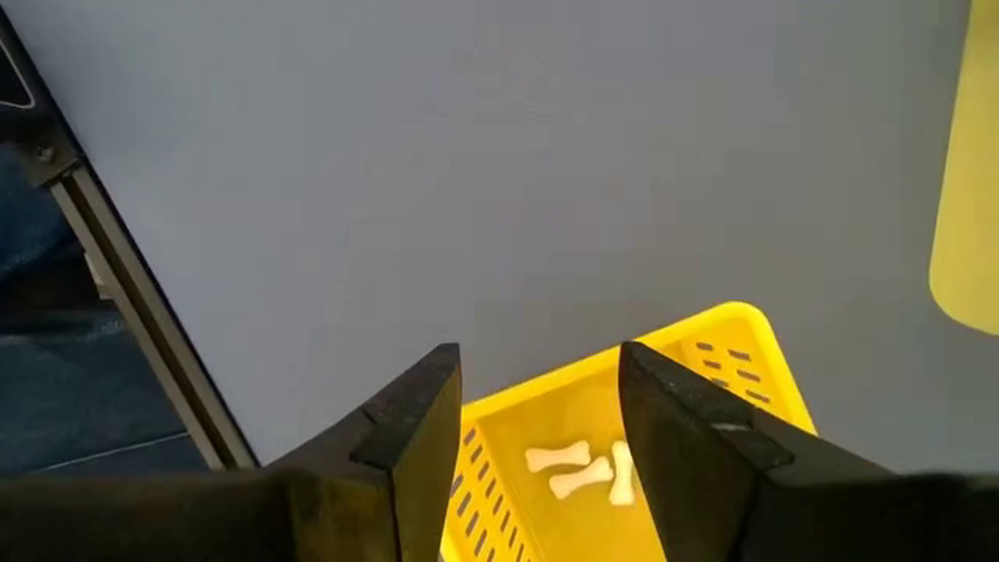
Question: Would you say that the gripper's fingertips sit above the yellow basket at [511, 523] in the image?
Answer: Yes.

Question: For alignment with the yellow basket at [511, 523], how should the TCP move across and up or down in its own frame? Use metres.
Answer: You'd move 0.006 metres to the left and 0.103 metres down.

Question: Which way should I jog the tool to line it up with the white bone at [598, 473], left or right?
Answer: Pretty sure it's right.

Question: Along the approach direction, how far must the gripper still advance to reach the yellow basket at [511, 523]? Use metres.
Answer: That'd be 0.056 metres.

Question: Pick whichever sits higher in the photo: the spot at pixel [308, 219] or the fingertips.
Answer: In the photo, the spot at pixel [308, 219] appears higher than the fingertips.

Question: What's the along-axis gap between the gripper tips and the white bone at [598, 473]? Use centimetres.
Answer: About 6.5 centimetres.

